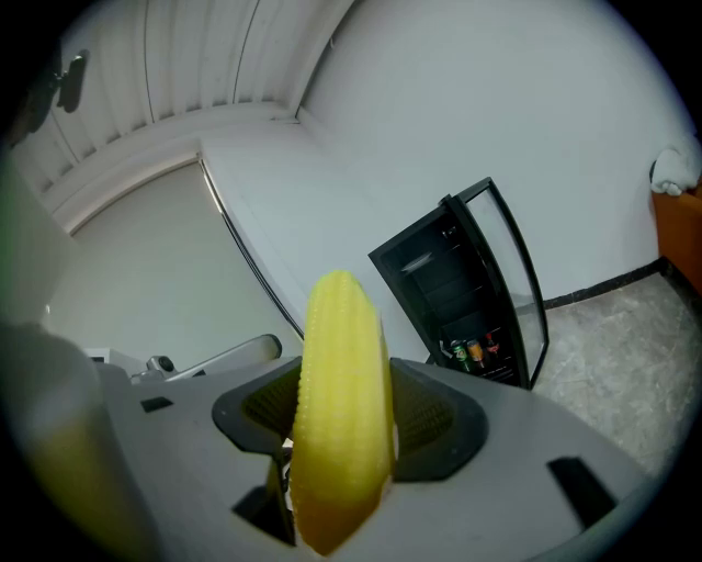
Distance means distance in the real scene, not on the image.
the spot at pixel 409,412 to the spot at pixel 442,209 straight line: 626 millimeters.
pixel of the yellow corn cob: 342,406
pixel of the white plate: No white plate visible.
